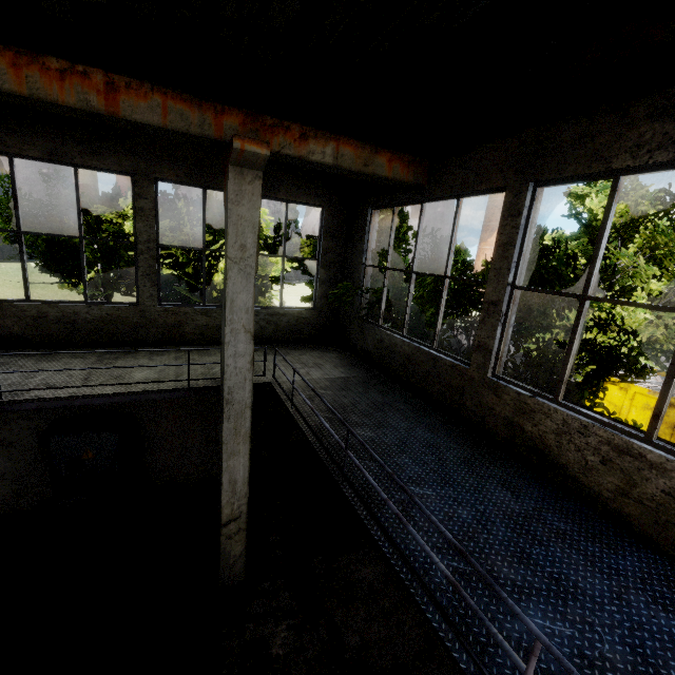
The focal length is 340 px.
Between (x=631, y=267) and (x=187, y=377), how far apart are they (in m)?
12.3

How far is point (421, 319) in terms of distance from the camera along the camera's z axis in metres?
8.88

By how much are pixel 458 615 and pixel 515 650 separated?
37 centimetres

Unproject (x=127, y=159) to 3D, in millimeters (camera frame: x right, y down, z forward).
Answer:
(-4079, -3445, 6543)

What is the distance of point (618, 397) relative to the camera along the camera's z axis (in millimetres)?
15453

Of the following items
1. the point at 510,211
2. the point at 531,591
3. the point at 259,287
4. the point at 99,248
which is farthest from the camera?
the point at 99,248

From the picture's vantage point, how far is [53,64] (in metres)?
3.70

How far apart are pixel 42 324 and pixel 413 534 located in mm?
7781

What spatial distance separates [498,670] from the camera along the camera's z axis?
2123 millimetres

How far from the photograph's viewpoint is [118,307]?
280 inches

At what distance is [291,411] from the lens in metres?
5.22

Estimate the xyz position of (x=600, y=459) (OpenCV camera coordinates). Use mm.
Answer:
(2825, 1308, 3623)

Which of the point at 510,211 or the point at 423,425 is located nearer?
the point at 510,211

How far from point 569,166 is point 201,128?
4.53m

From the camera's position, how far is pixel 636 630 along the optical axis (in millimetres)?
2457

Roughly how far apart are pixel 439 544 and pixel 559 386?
7.91 ft

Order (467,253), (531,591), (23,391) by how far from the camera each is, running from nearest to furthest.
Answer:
(531,591), (23,391), (467,253)

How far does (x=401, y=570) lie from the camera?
2.74m

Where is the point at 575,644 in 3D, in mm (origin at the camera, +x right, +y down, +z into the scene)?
(1632, 2110, 2316)

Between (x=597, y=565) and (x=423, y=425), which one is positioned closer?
(x=597, y=565)

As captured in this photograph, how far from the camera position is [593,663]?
7.26 ft

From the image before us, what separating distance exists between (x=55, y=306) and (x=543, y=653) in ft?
28.4

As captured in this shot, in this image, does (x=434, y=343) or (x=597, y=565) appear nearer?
(x=597, y=565)
